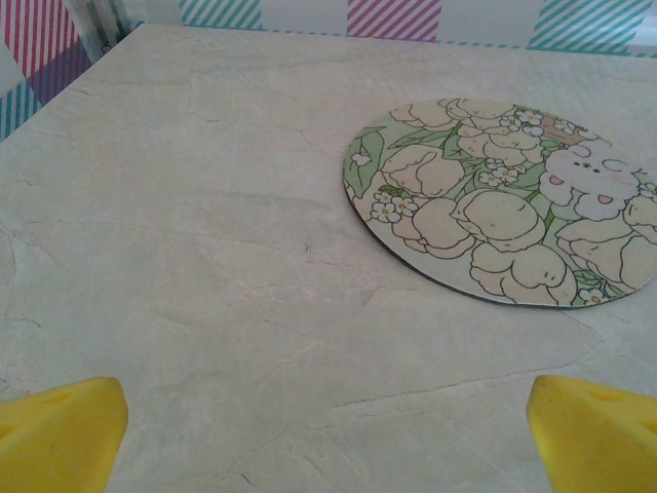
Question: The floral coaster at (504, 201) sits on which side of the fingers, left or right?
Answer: The answer is right.

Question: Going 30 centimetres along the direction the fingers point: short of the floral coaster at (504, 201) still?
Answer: no

